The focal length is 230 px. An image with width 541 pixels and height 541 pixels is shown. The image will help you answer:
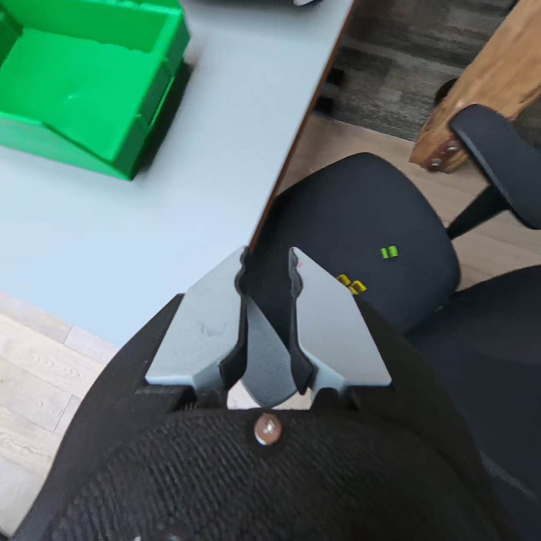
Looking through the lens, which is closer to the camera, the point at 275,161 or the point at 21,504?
the point at 275,161

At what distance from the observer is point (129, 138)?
0.787 ft

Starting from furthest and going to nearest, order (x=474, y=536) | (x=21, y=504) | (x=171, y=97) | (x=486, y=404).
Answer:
(x=21, y=504) → (x=171, y=97) → (x=486, y=404) → (x=474, y=536)

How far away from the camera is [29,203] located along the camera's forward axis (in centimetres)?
28.4

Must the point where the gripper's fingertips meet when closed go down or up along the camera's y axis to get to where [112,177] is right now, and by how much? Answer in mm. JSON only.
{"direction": "up", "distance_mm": 100}

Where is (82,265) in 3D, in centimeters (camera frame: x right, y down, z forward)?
(-21.8, -0.6, 26.4)

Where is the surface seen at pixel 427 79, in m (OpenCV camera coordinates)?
(0.804, -0.979, 1.160)

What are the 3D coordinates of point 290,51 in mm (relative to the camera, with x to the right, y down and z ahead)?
(27, -289, 299)

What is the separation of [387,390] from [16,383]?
1.573 meters

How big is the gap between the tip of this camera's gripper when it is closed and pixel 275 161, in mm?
166

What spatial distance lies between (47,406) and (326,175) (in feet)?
4.760

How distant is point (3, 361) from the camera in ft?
3.379

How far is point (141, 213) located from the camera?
27.1 centimetres

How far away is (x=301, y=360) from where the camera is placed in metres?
0.071

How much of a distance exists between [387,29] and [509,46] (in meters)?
0.941

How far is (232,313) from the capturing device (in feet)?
0.278

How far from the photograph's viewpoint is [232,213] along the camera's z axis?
0.866 ft

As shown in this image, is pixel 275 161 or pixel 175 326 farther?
pixel 275 161

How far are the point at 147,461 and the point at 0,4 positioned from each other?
585 mm

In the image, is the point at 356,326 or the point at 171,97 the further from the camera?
the point at 171,97

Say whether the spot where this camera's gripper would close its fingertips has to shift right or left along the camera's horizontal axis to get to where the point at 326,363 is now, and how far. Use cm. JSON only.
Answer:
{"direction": "right", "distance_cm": 1.7}

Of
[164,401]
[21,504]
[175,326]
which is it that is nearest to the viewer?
[164,401]

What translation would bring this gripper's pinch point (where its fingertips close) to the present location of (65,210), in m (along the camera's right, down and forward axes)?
(-0.252, -0.058, 0.126)

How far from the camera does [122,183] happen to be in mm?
280

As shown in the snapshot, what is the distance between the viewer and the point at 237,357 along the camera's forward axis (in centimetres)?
7.1

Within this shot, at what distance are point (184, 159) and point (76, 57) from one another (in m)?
0.235

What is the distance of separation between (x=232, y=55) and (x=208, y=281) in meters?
0.357
